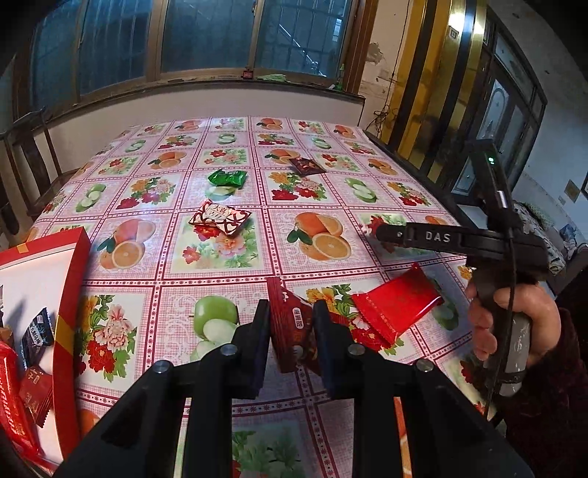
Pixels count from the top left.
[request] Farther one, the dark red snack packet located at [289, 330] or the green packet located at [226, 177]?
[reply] green packet
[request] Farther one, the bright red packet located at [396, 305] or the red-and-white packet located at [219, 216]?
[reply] red-and-white packet
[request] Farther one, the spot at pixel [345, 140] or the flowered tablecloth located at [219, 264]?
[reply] spot at pixel [345, 140]
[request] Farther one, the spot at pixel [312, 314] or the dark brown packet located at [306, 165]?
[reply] dark brown packet located at [306, 165]
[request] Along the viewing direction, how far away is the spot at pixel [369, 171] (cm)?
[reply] 46.7
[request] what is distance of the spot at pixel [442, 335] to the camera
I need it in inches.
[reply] 7.5
